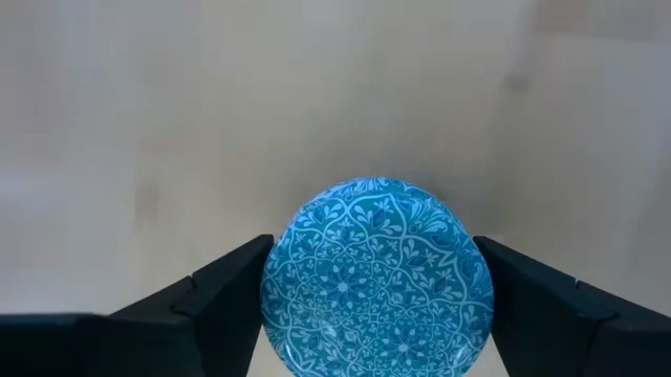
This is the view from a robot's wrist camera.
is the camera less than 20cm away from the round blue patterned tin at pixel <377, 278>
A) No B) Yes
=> B
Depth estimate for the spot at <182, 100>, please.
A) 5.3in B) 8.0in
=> A
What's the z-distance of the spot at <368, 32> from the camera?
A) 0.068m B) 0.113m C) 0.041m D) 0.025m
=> B
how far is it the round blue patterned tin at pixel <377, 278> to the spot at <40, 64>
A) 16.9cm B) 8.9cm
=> A
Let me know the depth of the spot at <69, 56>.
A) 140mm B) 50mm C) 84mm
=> A
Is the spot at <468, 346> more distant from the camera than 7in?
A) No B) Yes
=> A
